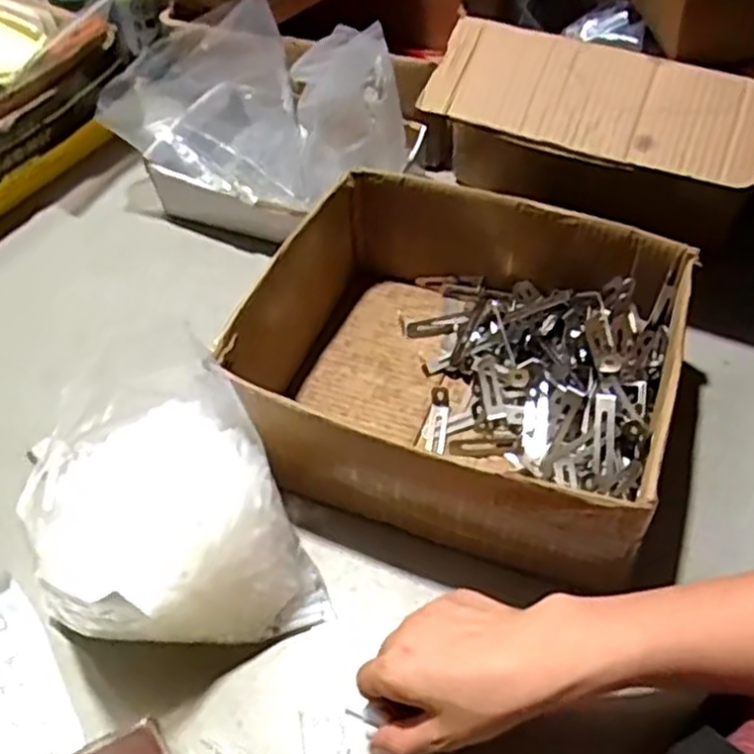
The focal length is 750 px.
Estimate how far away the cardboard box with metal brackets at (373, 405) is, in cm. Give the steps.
Edges: (223, 331), (660, 475)
Physical size ≈ 36.9 cm
Apparent size = √((660 − 223)² + (475 − 331)²) = 460 px
Depth = focal length × physical size ÷ apparent size = 750 × 36.9 ÷ 460 = 60.2 cm
